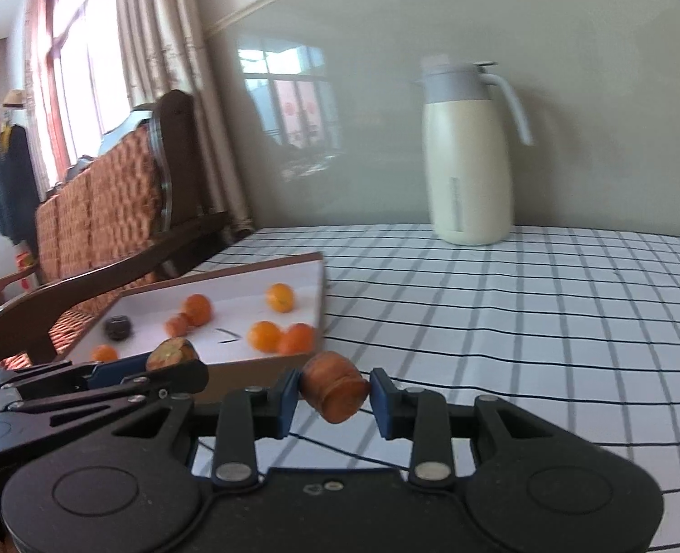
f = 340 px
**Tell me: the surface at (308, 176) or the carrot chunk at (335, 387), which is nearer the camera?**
carrot chunk at (335, 387)

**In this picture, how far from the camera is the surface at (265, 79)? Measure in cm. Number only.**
65.4

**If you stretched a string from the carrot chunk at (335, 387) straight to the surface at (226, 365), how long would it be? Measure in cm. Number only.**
14.6

